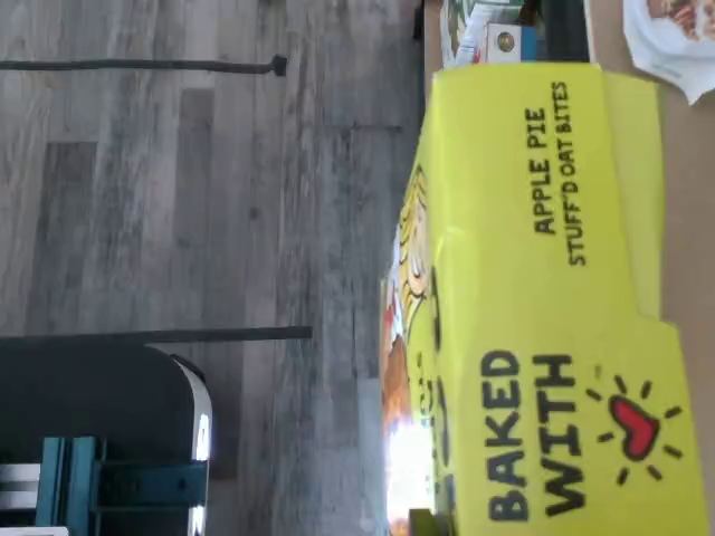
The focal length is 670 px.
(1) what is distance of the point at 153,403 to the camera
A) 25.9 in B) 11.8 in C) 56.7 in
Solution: A) 25.9 in
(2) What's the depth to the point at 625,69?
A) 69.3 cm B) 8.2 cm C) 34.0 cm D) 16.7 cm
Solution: C) 34.0 cm
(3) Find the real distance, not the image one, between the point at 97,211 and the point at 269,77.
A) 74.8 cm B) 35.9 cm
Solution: B) 35.9 cm
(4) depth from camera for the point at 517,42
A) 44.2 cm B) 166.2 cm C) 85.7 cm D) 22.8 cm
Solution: C) 85.7 cm
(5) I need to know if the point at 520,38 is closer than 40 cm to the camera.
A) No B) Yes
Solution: A) No
